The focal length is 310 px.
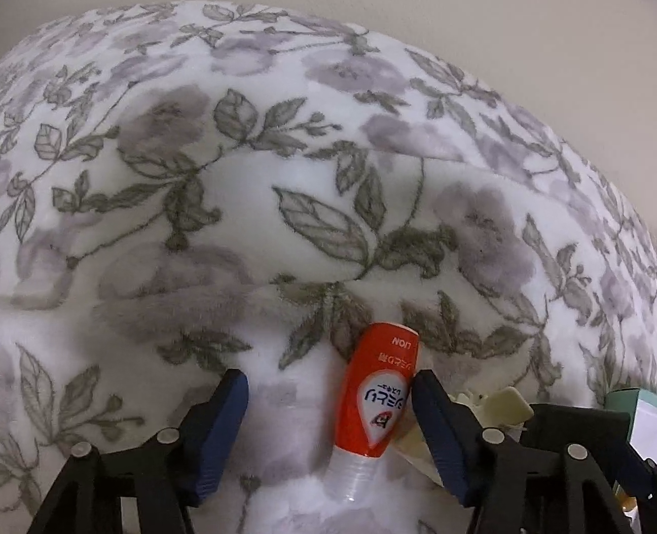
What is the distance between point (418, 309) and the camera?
0.454ft

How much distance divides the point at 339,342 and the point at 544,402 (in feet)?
0.417

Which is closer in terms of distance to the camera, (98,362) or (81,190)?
(98,362)

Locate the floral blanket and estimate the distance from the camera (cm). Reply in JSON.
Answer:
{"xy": [277, 200], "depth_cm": 14.7}

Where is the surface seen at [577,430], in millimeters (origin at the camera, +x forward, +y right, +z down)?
(79, 98, 61)

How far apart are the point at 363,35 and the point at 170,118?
185 millimetres

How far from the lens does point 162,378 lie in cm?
11.0

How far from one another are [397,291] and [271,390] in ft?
0.229

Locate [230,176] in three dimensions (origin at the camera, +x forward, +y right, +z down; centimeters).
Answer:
(14.8, -4.9, -4.6)

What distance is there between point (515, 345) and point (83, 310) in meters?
0.218

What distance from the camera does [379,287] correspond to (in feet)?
0.454

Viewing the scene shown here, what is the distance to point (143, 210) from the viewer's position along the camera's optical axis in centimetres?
13.4

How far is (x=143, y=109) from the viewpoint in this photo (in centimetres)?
15.8

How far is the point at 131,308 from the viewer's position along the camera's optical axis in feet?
0.381

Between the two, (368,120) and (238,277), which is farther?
(368,120)

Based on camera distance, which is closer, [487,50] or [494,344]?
[494,344]

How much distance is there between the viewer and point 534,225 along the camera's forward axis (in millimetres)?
172

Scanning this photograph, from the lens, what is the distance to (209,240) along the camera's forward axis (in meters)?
0.134

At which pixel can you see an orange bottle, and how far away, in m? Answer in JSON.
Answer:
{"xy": [379, 393], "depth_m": 0.106}
